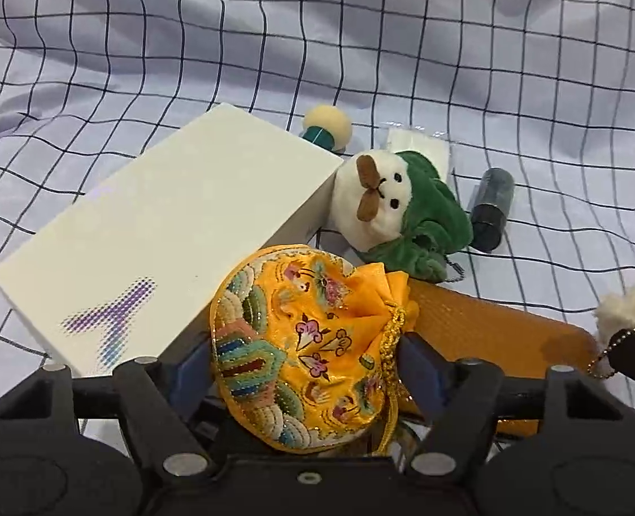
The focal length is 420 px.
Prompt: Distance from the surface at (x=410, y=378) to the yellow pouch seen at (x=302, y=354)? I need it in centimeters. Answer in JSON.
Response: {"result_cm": 3.5}

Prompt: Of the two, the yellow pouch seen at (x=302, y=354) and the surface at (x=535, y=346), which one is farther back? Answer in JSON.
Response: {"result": "surface at (x=535, y=346)"}

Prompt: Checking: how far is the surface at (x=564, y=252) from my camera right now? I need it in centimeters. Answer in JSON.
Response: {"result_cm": 29.4}

